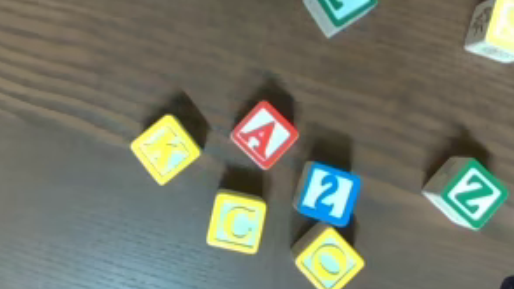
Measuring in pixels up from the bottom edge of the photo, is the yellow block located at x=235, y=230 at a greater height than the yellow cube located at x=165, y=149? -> no
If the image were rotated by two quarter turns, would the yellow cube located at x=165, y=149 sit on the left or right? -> right
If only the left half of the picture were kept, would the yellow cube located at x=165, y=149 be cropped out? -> no
